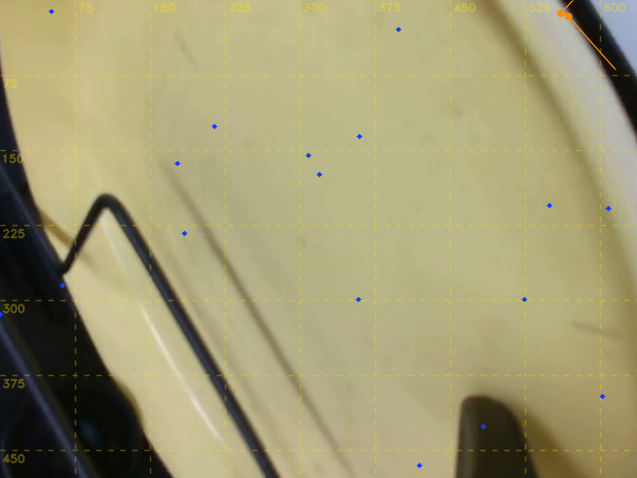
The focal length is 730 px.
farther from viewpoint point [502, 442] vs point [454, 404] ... Point [454, 404].
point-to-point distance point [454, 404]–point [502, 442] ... 3 cm.
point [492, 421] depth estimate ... 10 cm.
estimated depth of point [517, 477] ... 9 cm.
